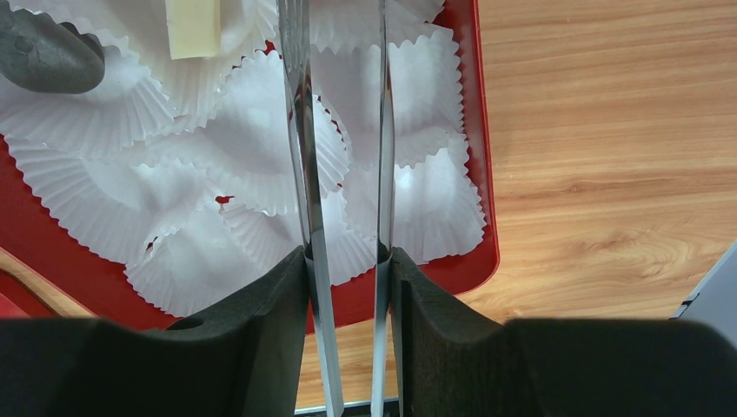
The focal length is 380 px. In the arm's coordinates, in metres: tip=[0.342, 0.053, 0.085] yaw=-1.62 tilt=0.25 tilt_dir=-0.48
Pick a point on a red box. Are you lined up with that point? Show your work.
Red box: pixel (88, 277)
Spot straight below the gripper: (344, 198)
Offset right in the picture: about -0.118 m
Offset up in the picture: about -0.021 m
Picture right, in the arm's axes = (cos(yaw), sin(yaw)) = (cos(-1.62), sin(-1.62)) = (-0.049, -0.999)
Picture up, in the arm's axes = (-sin(yaw), cos(yaw)) = (0.999, -0.049)
Move = offset right * picture right + offset up * picture up = -0.118 * (-0.049, -0.999) + (-0.021) * (0.999, -0.049) = (-0.015, 0.119) m
Goal = tip + move = (0.342, 0.053) + (-0.015, 0.119) = (0.327, 0.172) m
Distance to move = sqrt((-0.015)^2 + 0.119^2) = 0.120 m
Lined up (within 0.02 m)? 0.120 >= 0.02, so no
